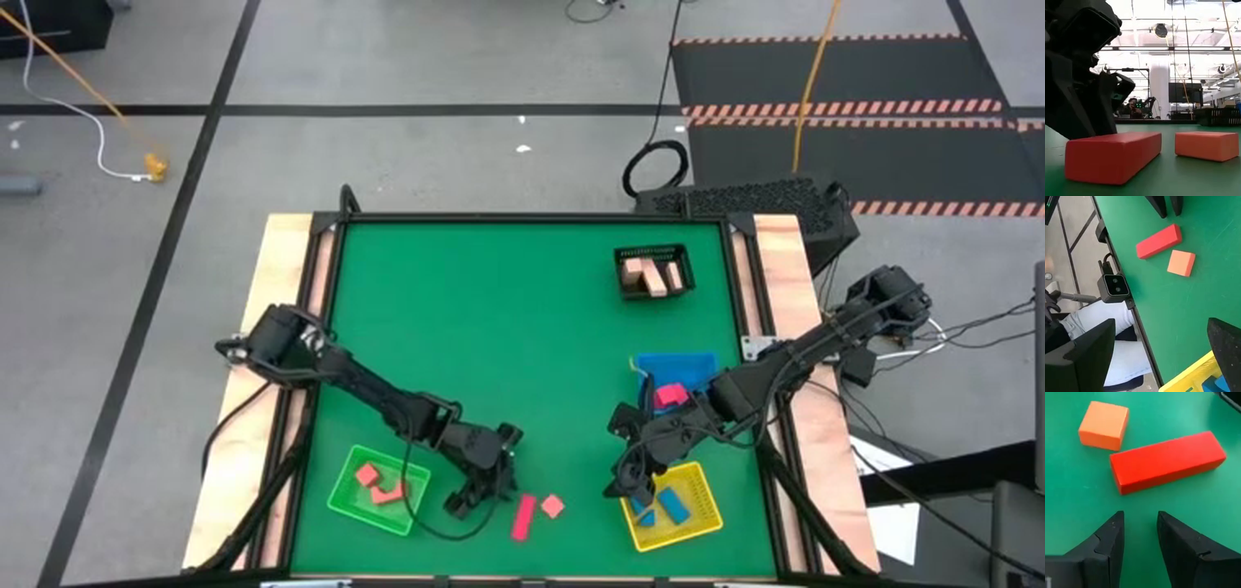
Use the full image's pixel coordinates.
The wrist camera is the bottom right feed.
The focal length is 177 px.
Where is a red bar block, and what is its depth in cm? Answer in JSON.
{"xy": [1167, 460], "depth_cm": 11.9}
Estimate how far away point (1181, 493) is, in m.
0.124
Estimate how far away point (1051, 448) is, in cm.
13.1
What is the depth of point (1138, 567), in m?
0.103
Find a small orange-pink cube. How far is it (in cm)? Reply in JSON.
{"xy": [1104, 425], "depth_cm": 12.6}
